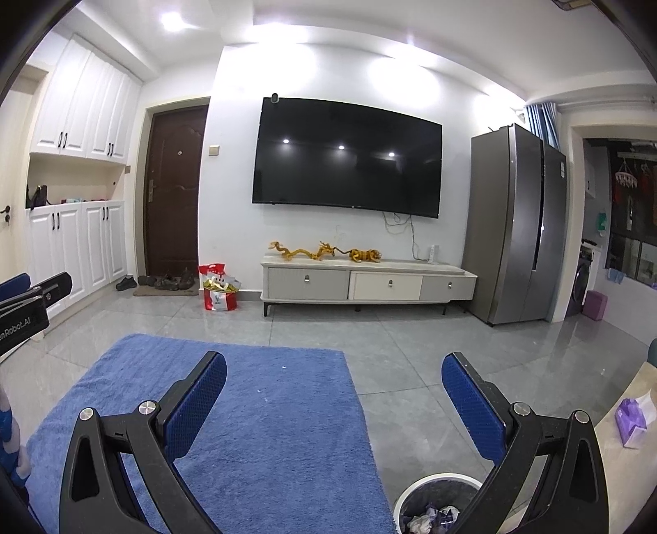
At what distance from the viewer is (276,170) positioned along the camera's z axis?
5.741 feet

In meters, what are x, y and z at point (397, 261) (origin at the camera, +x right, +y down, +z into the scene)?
(0.536, -0.157, 2.100)

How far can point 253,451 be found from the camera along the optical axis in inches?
11.50

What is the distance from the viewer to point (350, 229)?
79.47 inches

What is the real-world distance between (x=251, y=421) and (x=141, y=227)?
290.0 centimetres

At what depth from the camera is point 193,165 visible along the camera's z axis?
2.21 meters

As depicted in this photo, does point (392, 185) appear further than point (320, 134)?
Yes

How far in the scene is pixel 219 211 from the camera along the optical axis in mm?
1834

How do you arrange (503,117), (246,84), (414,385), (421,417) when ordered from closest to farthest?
(421,417) → (414,385) → (246,84) → (503,117)

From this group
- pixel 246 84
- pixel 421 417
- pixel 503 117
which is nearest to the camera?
pixel 421 417

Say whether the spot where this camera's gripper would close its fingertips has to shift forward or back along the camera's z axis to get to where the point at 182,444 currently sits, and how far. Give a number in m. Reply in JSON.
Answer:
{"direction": "back", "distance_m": 0.063}

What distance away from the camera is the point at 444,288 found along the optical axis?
6.556 feet

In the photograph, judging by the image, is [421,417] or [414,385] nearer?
[421,417]

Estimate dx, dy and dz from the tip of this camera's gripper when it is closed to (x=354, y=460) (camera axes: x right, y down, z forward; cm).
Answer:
(2.8, 21.8, 16.2)

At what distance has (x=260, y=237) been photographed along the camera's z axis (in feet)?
6.33

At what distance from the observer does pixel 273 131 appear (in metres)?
1.66

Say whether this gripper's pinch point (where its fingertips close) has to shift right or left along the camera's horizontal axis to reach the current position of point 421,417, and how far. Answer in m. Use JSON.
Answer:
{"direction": "right", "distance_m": 0.375}

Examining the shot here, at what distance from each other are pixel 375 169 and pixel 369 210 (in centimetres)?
33.3

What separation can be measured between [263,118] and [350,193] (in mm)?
922

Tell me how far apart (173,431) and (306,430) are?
33.7 centimetres

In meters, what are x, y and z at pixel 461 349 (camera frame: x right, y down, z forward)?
(0.854, 0.464, 1.504)

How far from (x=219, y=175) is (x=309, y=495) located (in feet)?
6.83

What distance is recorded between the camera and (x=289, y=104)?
1.61 m

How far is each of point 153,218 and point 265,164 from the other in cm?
163.3

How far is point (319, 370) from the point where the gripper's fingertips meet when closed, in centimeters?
40.8

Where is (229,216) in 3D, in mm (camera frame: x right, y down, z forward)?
(-828, -510, 1855)
